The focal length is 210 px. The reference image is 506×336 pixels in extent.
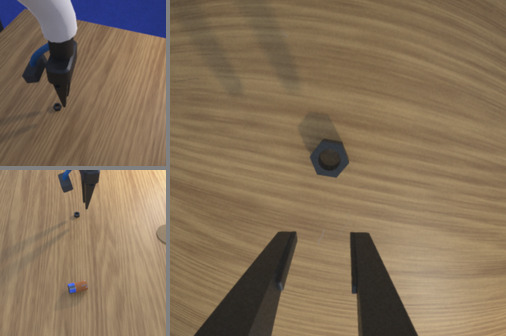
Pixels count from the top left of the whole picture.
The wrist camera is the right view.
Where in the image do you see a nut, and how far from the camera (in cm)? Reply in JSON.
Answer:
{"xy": [327, 168], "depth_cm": 12.2}

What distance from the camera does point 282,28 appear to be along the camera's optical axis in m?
0.104

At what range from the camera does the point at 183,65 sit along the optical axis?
0.110m

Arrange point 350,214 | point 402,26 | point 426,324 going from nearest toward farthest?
point 402,26 → point 350,214 → point 426,324

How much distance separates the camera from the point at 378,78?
0.112 metres

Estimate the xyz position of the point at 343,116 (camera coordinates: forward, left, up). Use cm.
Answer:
(11.9, -0.3, 3.0)

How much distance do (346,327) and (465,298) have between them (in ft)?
0.428

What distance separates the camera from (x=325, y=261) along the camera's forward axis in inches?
5.97

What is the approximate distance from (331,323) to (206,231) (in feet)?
0.500

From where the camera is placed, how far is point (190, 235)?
0.153 meters

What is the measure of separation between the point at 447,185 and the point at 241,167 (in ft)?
0.454

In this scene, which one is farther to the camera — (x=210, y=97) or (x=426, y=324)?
(x=426, y=324)

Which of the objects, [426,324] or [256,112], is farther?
[426,324]

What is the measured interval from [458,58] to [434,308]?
225 mm

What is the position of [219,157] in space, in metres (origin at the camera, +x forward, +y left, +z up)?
(0.130, 0.081, 0.007)

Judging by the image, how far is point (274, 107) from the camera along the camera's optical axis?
0.391 feet

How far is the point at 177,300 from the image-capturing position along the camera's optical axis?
0.638 feet

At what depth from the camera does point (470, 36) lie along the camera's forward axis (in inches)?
3.91
